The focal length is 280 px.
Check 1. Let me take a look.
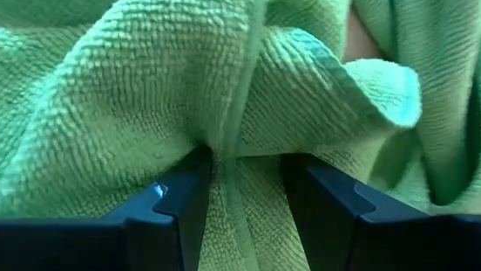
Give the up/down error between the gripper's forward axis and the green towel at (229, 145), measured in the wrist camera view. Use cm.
up by 1.3 centimeters

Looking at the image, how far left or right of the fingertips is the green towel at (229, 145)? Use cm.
left by 0.9 centimeters

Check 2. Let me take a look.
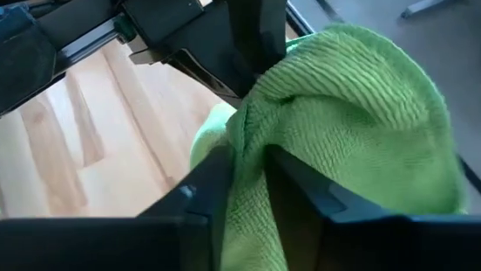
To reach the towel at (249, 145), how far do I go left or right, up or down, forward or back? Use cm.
left by 0.1 centimeters / up by 0.4 centimeters / forward by 0.4 centimeters

